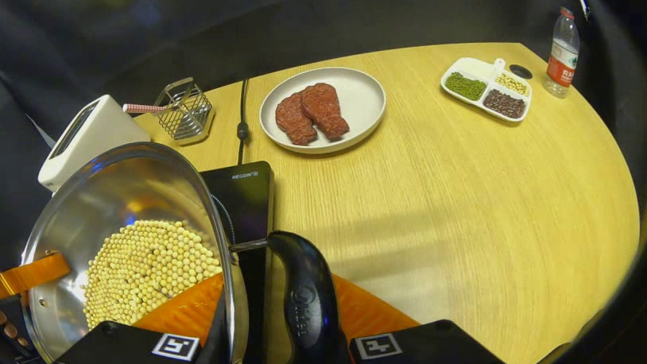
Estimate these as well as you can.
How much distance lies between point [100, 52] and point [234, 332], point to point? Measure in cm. Approximately 77.0 centimetres.
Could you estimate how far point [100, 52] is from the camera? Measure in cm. Approximately 38.8 centimetres.
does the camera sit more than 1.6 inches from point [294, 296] Yes.
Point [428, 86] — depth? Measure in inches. Approximately 16.1 inches.
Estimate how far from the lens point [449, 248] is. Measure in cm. Approximately 25.2 centimetres.
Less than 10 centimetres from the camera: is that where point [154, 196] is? No.
